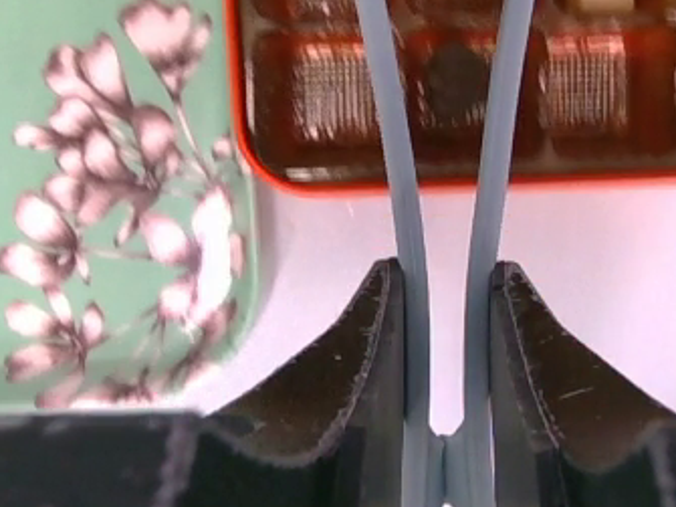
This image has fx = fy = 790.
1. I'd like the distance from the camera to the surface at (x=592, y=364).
It's 92 millimetres away.
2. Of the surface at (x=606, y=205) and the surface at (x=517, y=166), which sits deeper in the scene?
Farther: the surface at (x=606, y=205)
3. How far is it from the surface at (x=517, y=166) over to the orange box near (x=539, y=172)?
That's roughly 7 millimetres.
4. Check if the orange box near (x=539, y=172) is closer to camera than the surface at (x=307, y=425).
no
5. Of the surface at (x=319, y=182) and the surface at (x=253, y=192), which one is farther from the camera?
It's the surface at (x=253, y=192).
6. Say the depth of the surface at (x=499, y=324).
About 112 millimetres from the camera.
